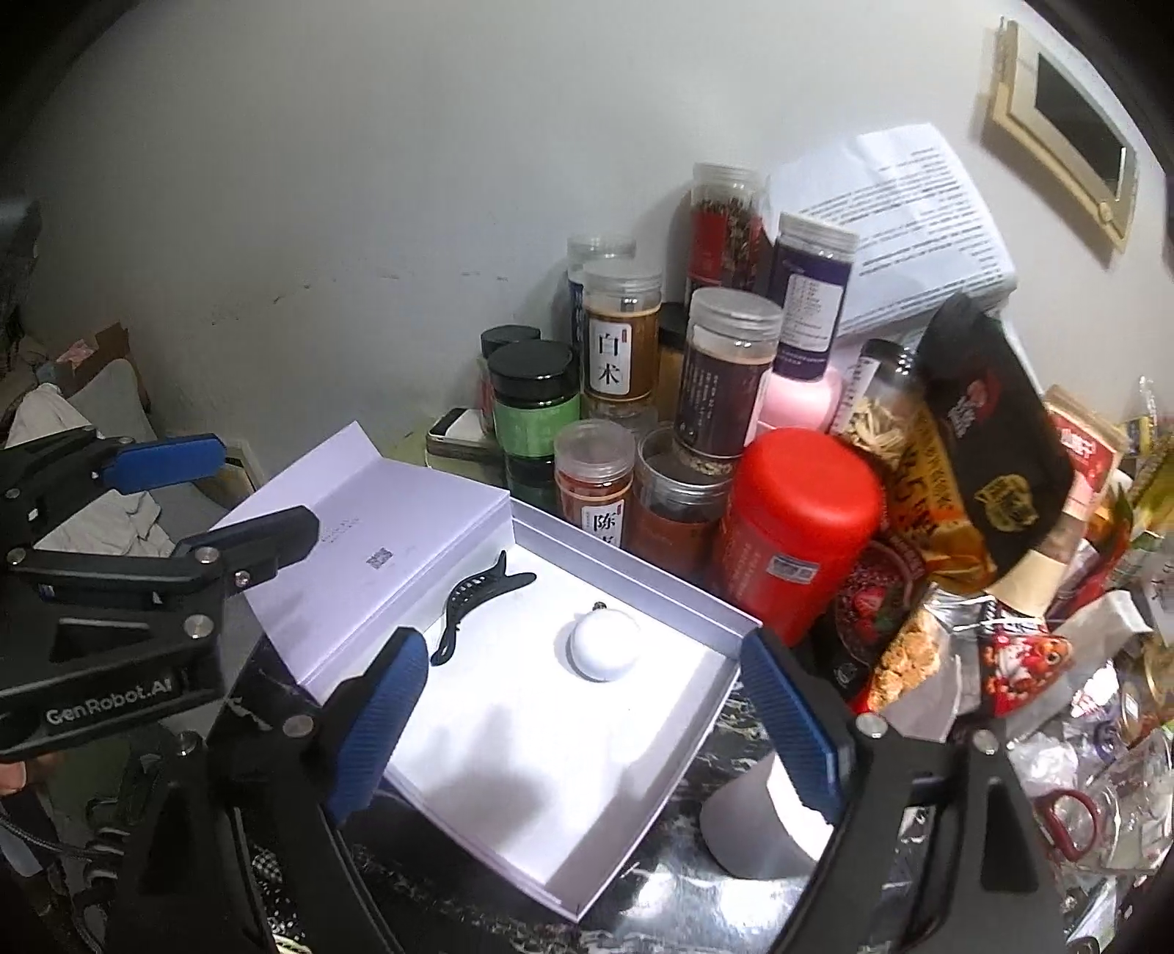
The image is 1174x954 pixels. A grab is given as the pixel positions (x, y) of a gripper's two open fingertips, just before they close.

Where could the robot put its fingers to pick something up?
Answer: [[557, 649], [654, 655]]

